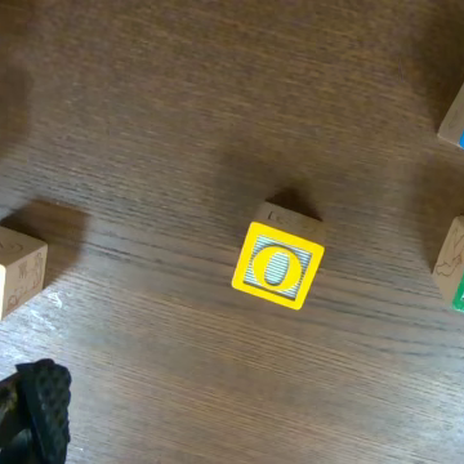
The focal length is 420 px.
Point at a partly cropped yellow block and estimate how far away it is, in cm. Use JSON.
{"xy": [281, 253], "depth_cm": 16.4}
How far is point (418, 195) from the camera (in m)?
0.18
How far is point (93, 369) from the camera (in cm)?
23.3
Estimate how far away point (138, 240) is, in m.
0.20
